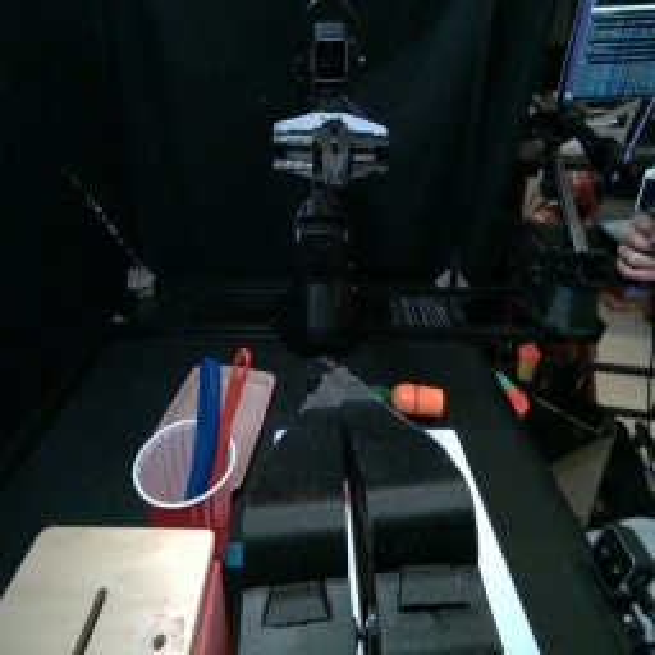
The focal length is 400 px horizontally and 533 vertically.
<question>Does point x=410, y=308 lie beyond 1.8 m of the camera? Yes or no?</question>
<answer>no</answer>
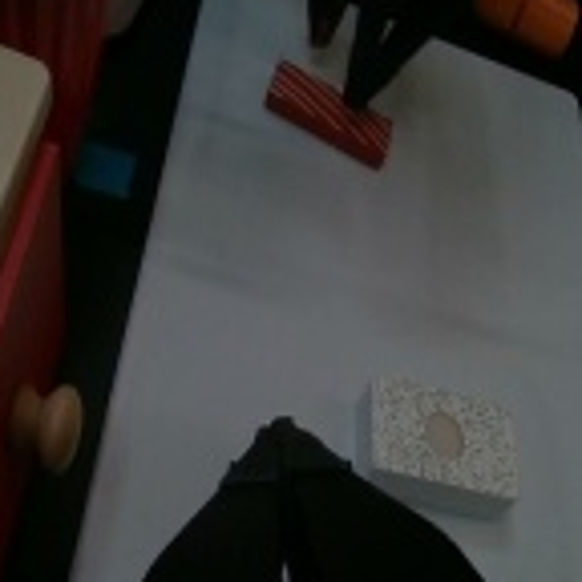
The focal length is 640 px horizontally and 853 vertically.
<question>Does point x=288, y=208 lie beyond 0.5 m of the camera? Yes or no?</question>
<answer>no</answer>
